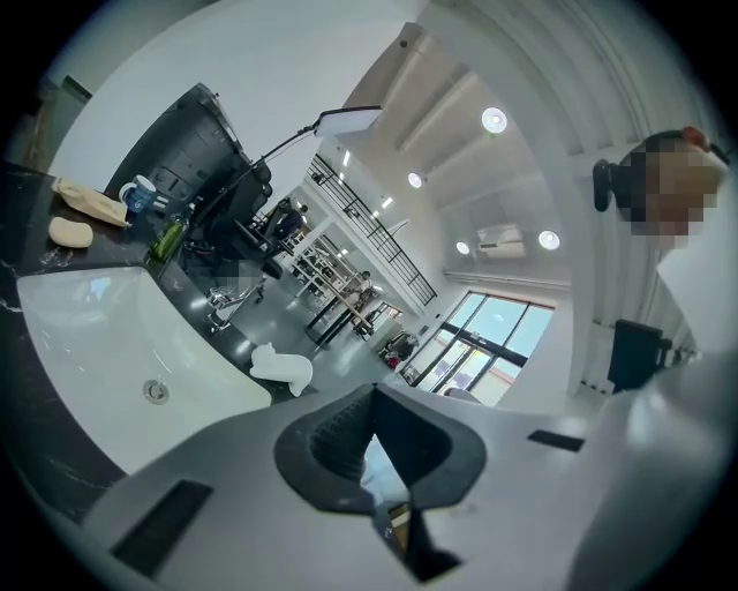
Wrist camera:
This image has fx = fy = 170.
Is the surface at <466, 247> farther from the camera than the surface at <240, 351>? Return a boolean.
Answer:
True
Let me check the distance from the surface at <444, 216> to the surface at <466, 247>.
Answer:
About 6.2 ft, straight-line.
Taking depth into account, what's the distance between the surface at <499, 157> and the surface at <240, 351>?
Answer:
About 20.4 ft, straight-line.
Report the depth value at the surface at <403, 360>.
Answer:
About 20.3 ft.
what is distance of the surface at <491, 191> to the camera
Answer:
The depth is 13.9 ft.
